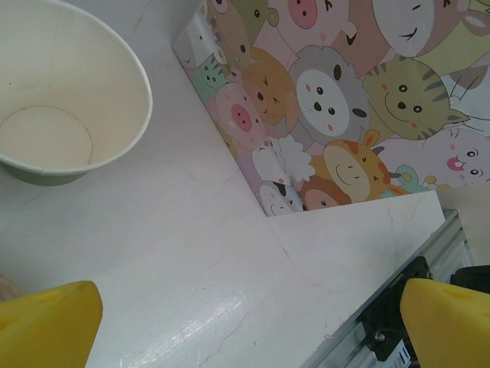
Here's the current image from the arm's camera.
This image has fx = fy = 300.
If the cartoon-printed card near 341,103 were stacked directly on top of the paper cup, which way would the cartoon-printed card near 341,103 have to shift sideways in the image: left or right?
left
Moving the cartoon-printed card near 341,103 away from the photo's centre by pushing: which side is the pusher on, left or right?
left
